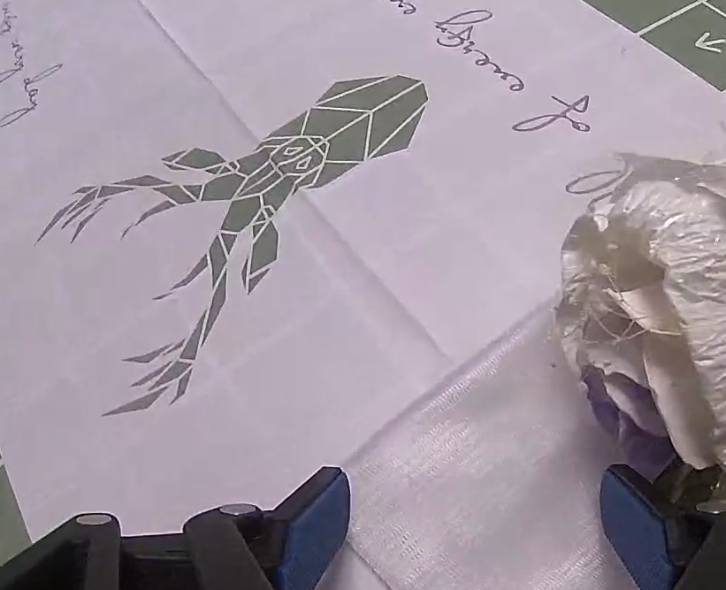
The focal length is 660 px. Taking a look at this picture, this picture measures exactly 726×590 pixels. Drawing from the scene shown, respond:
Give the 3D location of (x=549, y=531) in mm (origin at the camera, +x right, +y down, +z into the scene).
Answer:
(47, 61, 158)

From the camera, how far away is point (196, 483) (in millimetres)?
184

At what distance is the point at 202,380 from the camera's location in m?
0.200

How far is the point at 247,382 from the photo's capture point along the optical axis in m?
0.197

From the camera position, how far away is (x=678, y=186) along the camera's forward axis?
5.04 inches

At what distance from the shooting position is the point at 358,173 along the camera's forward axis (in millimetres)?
232

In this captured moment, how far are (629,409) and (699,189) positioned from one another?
0.163 feet

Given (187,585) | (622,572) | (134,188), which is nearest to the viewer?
(187,585)

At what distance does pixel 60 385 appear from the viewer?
21.0cm

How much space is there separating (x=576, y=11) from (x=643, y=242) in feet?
0.603

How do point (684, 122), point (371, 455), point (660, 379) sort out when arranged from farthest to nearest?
point (684, 122)
point (371, 455)
point (660, 379)

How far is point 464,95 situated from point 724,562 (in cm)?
20.2

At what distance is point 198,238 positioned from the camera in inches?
9.08

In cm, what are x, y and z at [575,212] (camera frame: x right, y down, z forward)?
(6.8, -2.7, 20.6)

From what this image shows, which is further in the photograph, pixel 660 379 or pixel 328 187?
pixel 328 187

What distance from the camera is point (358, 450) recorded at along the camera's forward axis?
180mm

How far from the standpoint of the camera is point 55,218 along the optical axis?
0.253 meters

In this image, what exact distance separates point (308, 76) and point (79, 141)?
109 mm

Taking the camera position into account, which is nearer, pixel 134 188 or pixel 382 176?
pixel 382 176

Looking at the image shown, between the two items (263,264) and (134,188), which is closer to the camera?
(263,264)

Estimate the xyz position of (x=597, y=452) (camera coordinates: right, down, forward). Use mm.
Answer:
(62, 42, 166)

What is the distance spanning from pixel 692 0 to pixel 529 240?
16.4 centimetres

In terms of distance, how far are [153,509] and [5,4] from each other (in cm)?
38.8
